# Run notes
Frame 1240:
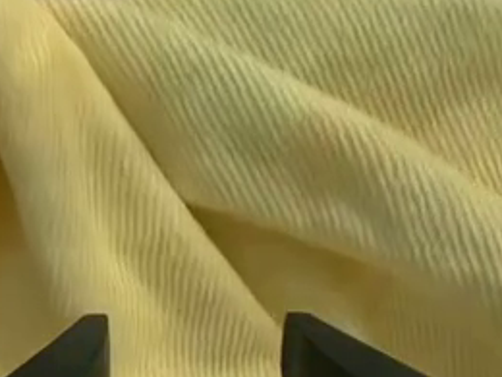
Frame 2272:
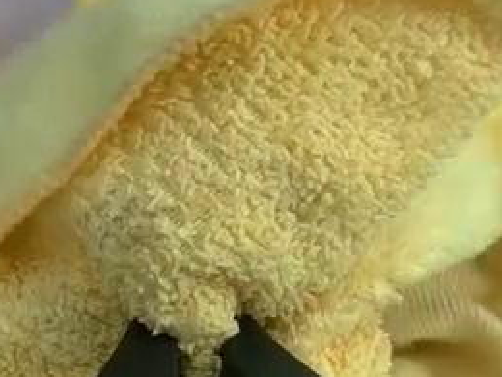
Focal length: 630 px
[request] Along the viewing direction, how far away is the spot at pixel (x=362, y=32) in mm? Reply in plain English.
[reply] Roughly 114 millimetres from the viewpoint.
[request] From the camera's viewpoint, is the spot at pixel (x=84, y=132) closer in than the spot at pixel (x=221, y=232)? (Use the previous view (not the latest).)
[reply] Yes.
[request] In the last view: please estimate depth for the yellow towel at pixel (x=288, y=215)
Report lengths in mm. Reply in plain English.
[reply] Approximately 106 millimetres.
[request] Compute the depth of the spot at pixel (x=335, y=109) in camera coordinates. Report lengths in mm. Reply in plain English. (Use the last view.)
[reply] About 111 millimetres.
